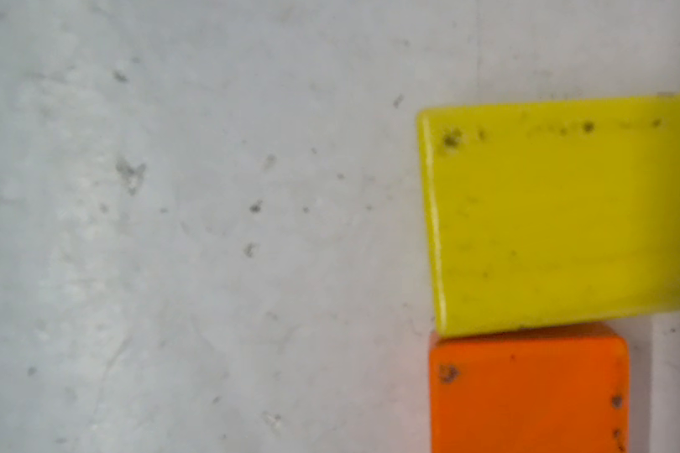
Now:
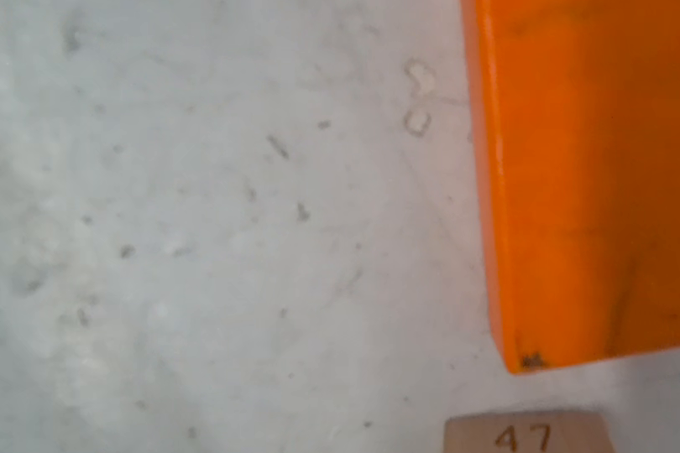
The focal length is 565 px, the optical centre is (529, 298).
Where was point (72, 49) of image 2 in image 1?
out of view
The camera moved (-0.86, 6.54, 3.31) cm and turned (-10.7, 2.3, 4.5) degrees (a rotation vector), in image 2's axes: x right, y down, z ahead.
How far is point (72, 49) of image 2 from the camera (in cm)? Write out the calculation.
In image 1: out of view, so can't triangulate
Estimated depth ~ 6.2 cm
